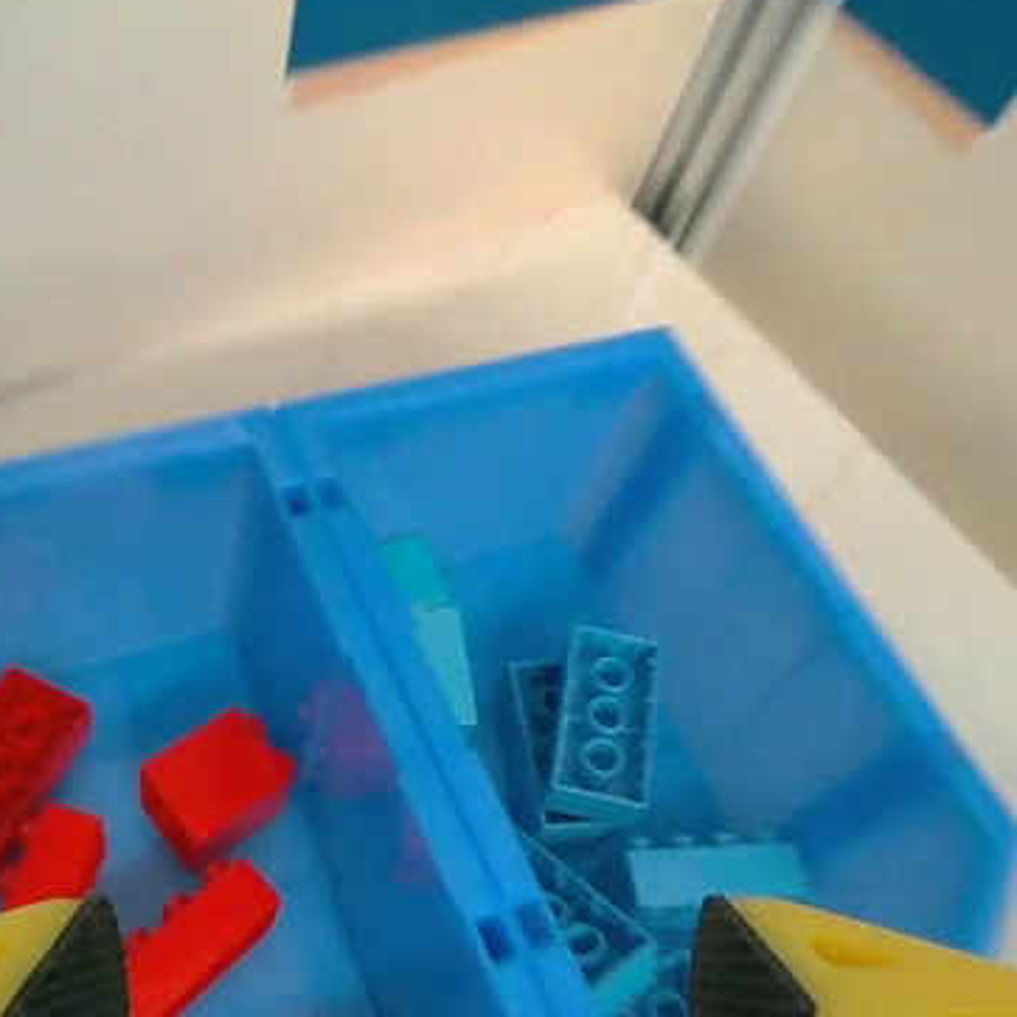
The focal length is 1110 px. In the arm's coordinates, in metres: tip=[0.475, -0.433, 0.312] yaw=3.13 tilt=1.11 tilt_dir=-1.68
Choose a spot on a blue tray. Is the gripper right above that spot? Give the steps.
Blue tray: pixel (184, 574)
Going straight down, the gripper lands: below the picture
Error right in the picture ≈ -0.032 m
Error up in the picture ≈ 0.191 m
Picture right, in the arm's axes = (cos(yaw), sin(yaw)) = (cos(3.13), sin(3.13)) = (-1.000, 0.012)
Picture up, in the arm's axes = (-sin(yaw), cos(yaw)) = (-0.012, -1.000)
Move = error right * picture right + error up * picture up = -0.032 * (-1.000, 0.012) + 0.191 * (-0.012, -1.000) = (0.030, -0.191) m
Goal = tip + move = (0.475, -0.433) + (0.030, -0.191) = (0.505, -0.624) m
Length of the move = sqrt(0.030^2 + (-0.191)^2) = 0.193 m
Lined up (within 0.02 m)? 0.193 >= 0.02, so no
